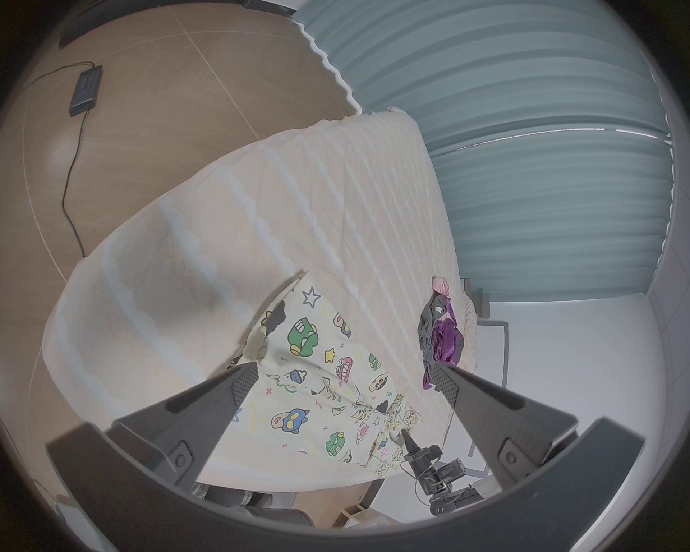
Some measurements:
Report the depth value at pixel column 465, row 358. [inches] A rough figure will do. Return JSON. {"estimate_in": 50}
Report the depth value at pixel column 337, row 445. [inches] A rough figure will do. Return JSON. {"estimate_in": 10}
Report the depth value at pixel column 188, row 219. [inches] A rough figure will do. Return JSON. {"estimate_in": 6}
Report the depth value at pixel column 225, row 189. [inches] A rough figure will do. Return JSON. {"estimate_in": 7}
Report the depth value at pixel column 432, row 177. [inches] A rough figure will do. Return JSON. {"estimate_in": 36}
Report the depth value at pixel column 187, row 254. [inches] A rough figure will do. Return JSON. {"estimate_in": 5}
